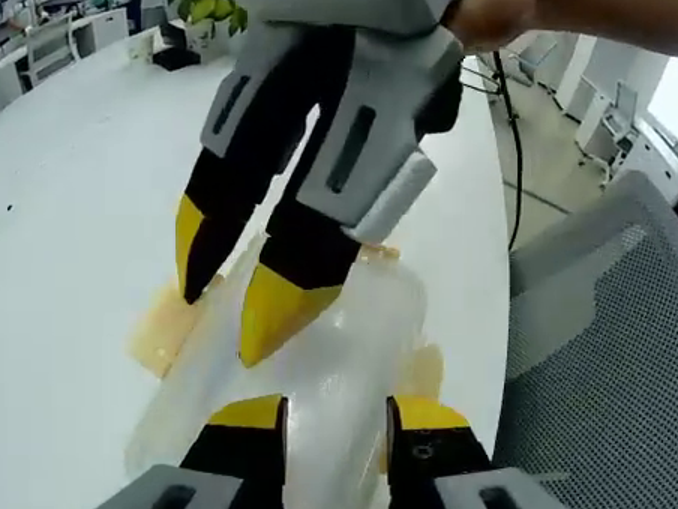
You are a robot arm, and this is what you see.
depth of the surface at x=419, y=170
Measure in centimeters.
About 8.4 cm
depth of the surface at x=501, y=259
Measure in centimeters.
About 30.3 cm
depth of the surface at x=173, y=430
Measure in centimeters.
About 16.0 cm
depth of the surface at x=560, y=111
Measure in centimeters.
About 365.0 cm
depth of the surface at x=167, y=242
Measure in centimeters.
About 25.4 cm
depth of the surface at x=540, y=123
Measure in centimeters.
About 300.9 cm
